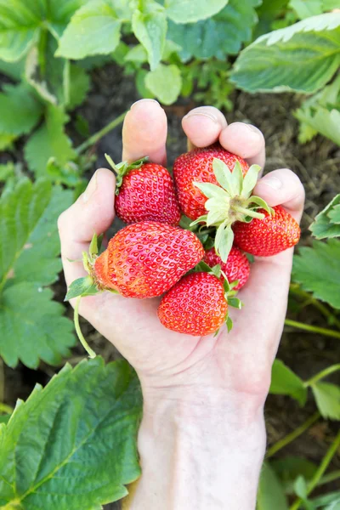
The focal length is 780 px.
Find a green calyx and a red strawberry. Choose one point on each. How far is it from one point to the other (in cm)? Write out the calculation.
Green calyx: at (85, 287), depth ≈ 35.4 cm
Red strawberry: at (147, 259), depth ≈ 35.0 cm
Gap in the image plane ≈ 3.1 cm
Depth gap = 35.4 - 35.0 = 0.4 cm
Straight-line distance = √(gap in the image plane² + depth gap²) = √(3.1² + 0.4²) = 3.1 cm
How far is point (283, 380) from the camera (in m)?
0.48
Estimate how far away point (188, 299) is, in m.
0.36
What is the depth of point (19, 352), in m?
0.47
